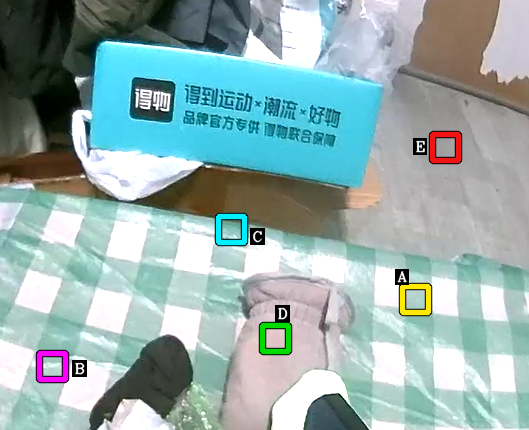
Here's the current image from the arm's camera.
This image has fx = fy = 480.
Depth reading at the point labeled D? Roughly 329 mm
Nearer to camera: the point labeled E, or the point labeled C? The point labeled C
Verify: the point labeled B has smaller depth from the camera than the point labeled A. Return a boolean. True
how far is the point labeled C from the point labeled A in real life Roughly 182 mm
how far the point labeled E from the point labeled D Roughly 1202 mm
